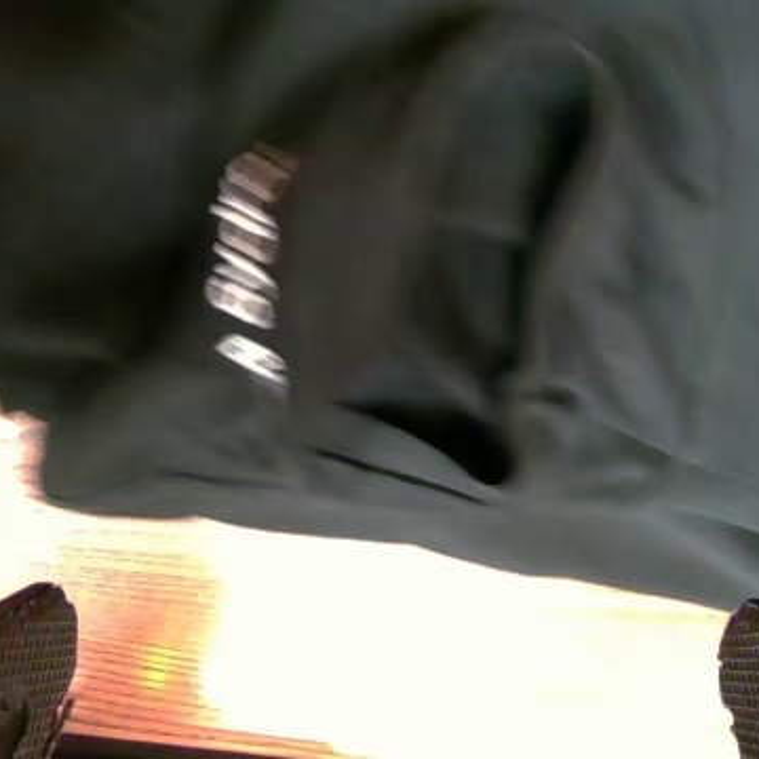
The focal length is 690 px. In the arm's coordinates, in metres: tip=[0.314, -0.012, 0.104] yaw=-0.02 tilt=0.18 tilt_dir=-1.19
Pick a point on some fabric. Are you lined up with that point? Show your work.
Fabric: pixel (557, 287)
Spot straight below the gripper: (372, 266)
Gap right in the image ≈ 0.052 m
Gap up in the image ≈ -0.009 m
Image right, in the arm's axes = (cos(yaw), sin(yaw)) = (cos(-0.02), sin(-0.02)) = (1.000, -0.020)
Image up, in the arm's axes = (-sin(yaw), cos(yaw)) = (0.020, 1.000)
Move = gap right × image right + gap up × image up = 0.052 × (1.000, -0.020) + (-0.009) × (0.020, 1.000) = (0.052, -0.010) m
Goal = tip + move = (0.314, -0.012) + (0.052, -0.010) = (0.366, -0.022) m
Distance to move = √(0.052² + (-0.010)²) = 0.053 m
Lined up (within 0.02 m)? 0.053 ≥ 0.02, so no
